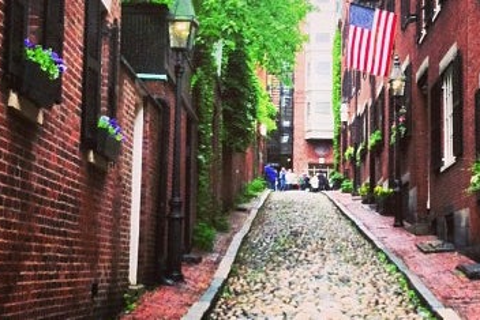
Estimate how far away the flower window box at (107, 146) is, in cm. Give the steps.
Edges: (105, 129), (105, 159)
Real size ~ 31.0 cm
Size in pixels = 159 - 129 = 30 px
Focal length ~ 1010 px
Distance = focal length * real size / size in pixels = 1010 * 31.0 / 30 = 1043.7 cm
